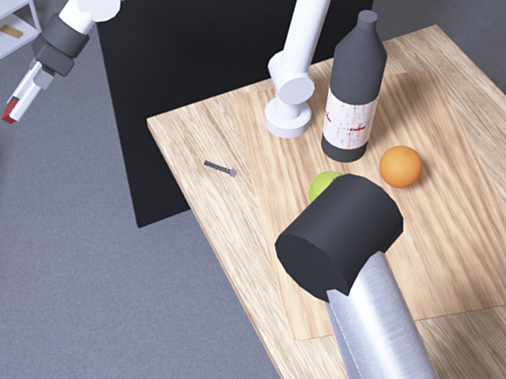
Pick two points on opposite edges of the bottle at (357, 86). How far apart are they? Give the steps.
Physical span ≈ 8.5 cm
Endpoints: (329, 82), (379, 90)
Apparent span = √((379 − 329)² + (90 − 82)²) = 51 px
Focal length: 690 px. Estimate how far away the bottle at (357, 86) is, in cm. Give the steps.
Distance = focal length × physical span ÷ apparent span = 690 × 8.5 ÷ 51 = 115.0 cm
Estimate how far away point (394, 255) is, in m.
1.19
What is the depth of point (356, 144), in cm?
127.4
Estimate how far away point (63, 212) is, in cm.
211.8
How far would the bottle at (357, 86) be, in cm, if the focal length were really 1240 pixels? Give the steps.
Distance = focal length × physical span ÷ apparent span = 1240 × 8.5 ÷ 51 = 206.7 cm
